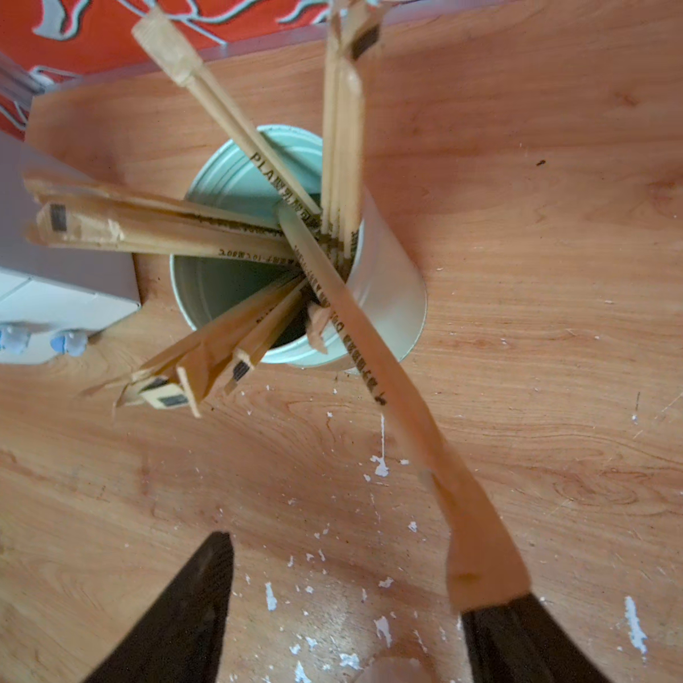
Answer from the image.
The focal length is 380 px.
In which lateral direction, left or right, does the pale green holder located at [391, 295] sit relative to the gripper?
right
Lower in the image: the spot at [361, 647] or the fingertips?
the spot at [361, 647]
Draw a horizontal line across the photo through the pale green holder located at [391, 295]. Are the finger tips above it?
no
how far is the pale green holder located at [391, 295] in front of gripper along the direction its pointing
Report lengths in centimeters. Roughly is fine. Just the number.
14
